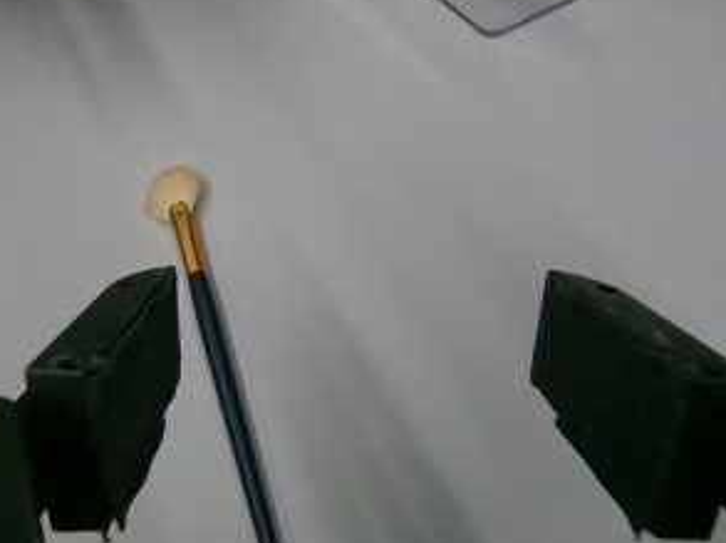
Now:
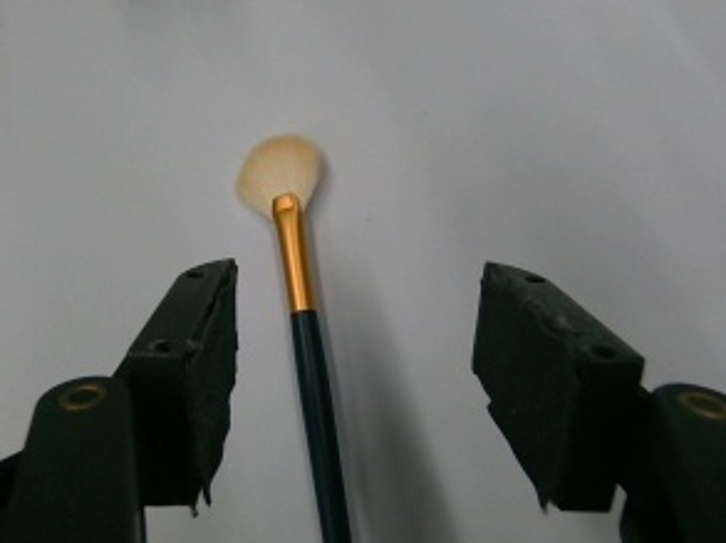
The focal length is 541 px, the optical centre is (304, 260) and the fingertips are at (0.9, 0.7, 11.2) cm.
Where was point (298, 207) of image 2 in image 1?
[187, 209]
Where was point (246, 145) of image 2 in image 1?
[149, 176]
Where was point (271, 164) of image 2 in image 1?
[165, 185]
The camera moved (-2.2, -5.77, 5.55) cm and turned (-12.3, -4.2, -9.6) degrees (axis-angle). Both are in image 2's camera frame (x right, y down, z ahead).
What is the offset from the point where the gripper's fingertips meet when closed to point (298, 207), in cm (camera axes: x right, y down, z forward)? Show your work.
Match in image 1: (187, 209)
Lens distortion: small
Corrected for the turn = (187, 209) rotated by (12.3, 4.2, 9.6) degrees = (244, 73)
Parallax in y = 73 - 207 = -134 px
Pixels from centre = 73 - 260 = -187 px
Depth = (focal length · move down - pixels from centre · move ahead) / parallax = (541 · (-5.77) - (-187) · 5.55) / (-134) = (-3121.57 - (-1037.85)) / (-134) = -2083.72 / (-134) = 15.6 cm
Right of the camera = (x - centre x) · depth / focal length = (298 - 304) · 15.6 / 541 = -0.2 cm
Down from the camera = (y - centre y) · depth / focal length = (207 - 260) · 15.6 / 541 = -1.5 cm
Offset = (right, down, depth) - fingertips = (-0.2, -1.5, 15.6) - (0.9, 0.7, 11.2) = (-1.1, -2.2, 4.4) cm
Between the fingers? no
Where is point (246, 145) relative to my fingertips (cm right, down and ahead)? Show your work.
Match in image 1: (149, 176)
Lens distortion: small
Corrected for the turn = (149, 176) rotated by (12.3, 4.2, 9.6) degrees = (209, 31)
Parallax in y = 31 - 145 = -114 px
Pixels from centre = 31 - 260 = -229 px
Depth = (focal length · move down - pixels from centre · move ahead) / parallax = (541 · (-5.77) - (-229) · 5.55) / (-114) = (-3121.57 - (-1270.95)) / (-114) = -1850.62 / (-114) = 16.2 cm
Right of the camera = (x - centre x) · depth / focal length = (246 - 304) · 16.2 / 541 = -1.7 cm
Down from the camera = (y - centre y) · depth / focal length = (145 - 260) · 16.2 / 541 = -3.4 cm
Offset = (right, down, depth) - fingertips = (-1.7, -3.4, 16.2) - (0.9, 0.7, 11.2) = (-2.6, -4.1, 5.0) cm
Between the fingers? no
